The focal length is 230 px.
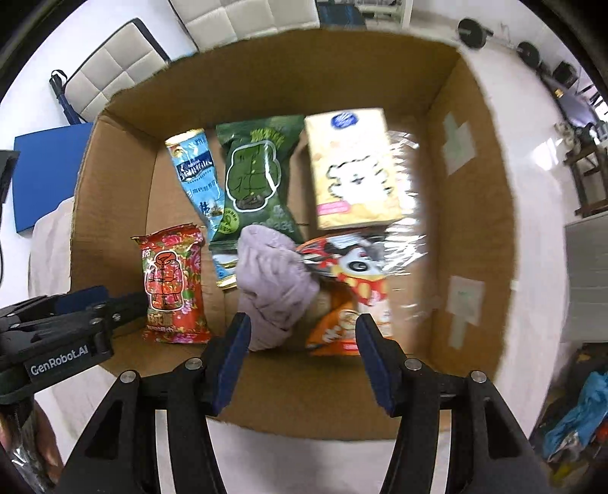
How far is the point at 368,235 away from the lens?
6.80 inches

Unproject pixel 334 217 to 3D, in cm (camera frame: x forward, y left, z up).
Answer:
(15.9, -1.8, 2.5)

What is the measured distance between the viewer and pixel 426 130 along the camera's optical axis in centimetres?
19.2

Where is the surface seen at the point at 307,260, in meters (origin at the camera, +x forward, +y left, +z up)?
(0.173, 0.002, -0.006)

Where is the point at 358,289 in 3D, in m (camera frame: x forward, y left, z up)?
(0.170, -0.037, -0.028)

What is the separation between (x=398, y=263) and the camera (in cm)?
19.0

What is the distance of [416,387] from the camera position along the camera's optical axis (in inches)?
2.43

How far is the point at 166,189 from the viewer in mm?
220

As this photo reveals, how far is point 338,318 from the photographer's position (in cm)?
17.9

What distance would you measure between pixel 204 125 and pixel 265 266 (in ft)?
0.592

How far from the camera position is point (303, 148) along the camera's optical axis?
201 mm

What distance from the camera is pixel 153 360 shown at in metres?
0.159

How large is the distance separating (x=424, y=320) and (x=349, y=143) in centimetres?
16.5

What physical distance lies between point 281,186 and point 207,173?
0.257 feet

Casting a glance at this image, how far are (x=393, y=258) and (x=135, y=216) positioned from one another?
27.2 cm

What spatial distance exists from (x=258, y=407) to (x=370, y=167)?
0.186 meters

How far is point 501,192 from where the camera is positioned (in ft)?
0.328

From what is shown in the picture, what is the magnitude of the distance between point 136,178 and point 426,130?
0.320 metres
